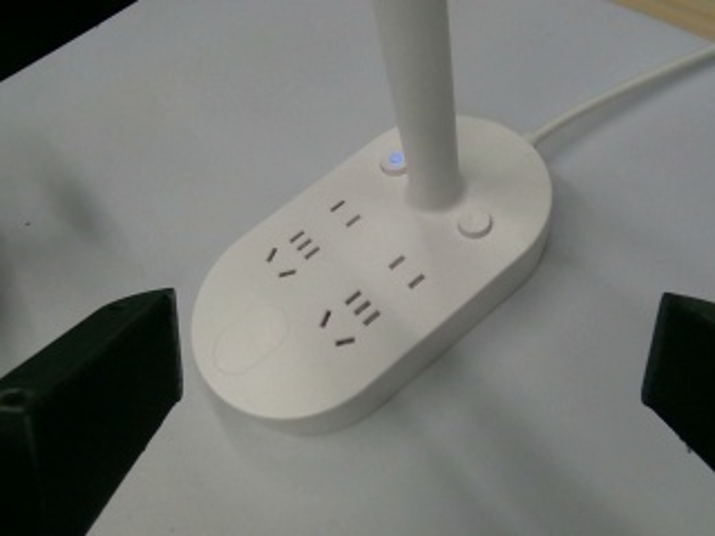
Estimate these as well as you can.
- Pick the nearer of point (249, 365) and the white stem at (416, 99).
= white stem at (416, 99)
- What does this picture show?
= It shows a white power-outlet base with an upright post on a light-coloured surface, seen between two dark gripper fingers.
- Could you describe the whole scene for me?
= A white, rounded base with power sockets and two round buttons sits on a pale surface, with a white post rising from it and a white cable running off to the right. One of the buttons has a small blue light. Dark gripper fingers reach in from the left and right edges of the photo.
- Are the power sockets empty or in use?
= Empty, nothing plugged in
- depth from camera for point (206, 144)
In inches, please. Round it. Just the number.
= 13
